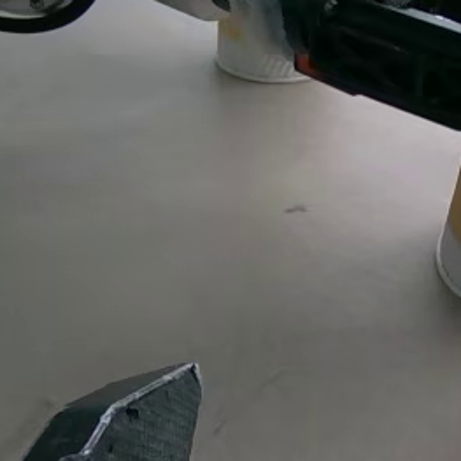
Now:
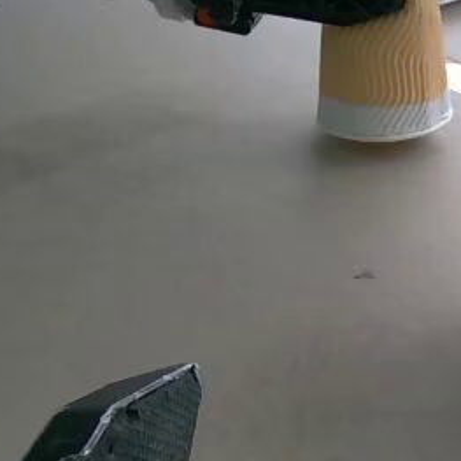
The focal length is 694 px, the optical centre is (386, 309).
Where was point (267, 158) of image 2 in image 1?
[193, 98]
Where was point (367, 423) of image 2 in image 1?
[303, 342]
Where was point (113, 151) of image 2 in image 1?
[31, 93]
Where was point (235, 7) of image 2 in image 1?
moved
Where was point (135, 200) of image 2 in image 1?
[59, 141]
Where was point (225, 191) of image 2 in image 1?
[151, 131]
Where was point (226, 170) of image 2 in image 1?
[152, 111]
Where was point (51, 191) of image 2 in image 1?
out of view
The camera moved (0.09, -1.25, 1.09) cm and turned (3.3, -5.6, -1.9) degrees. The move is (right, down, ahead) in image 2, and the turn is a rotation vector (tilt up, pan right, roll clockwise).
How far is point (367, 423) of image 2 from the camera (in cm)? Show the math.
Same point in image 1: (303, 342)
Lens distortion: small
Without the rotation = (303, 342) rotated by (-3.3, 5.6, 1.9) degrees = (369, 380)
Shift in y = 380 - 423 = -43 px
Pixels from centre = 380 - 309 = 71 px
Depth = (focal length × move down - pixels from centre × move ahead) / shift = (694 × (-1.25) - 71 × 1.09) / (-43) = (-867.5 - 77.39) / (-43) = -944.89 / (-43) = 22.0 cm
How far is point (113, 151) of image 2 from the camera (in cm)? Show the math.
Same point in image 1: (31, 93)
Lens distortion: too large to triangulate
Estimated depth ≈ 36.1 cm
